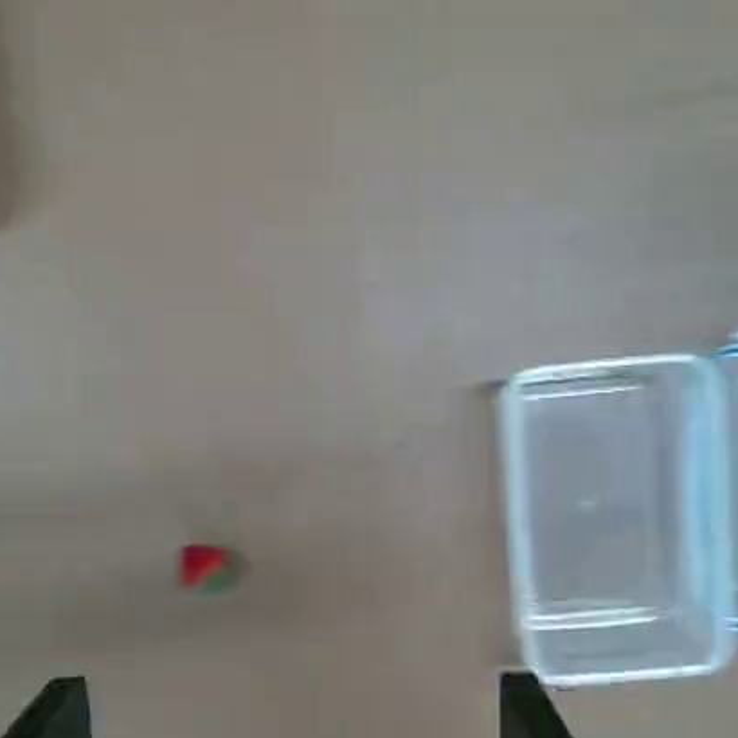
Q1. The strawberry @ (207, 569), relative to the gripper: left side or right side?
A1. Left.

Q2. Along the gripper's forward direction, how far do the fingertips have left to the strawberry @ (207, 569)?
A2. 0.322m.

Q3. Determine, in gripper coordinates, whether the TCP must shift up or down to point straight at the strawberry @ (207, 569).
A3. Down.

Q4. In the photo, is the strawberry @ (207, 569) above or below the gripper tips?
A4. Above.

